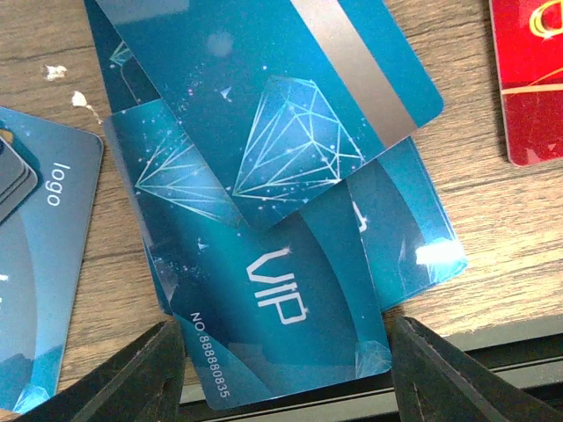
1. If the gripper and the red card at [526, 25] were listed in the camera's left-to-right order, would the red card at [526, 25] come first?
no
2. Counting the blue card at [290, 92] and the red card at [526, 25], how many lie further left in the image than the red card at [526, 25]: none or one?
one
3. Compared with the blue card at [290, 92], does the red card at [526, 25] have more room between it and the photo's top edge?
no
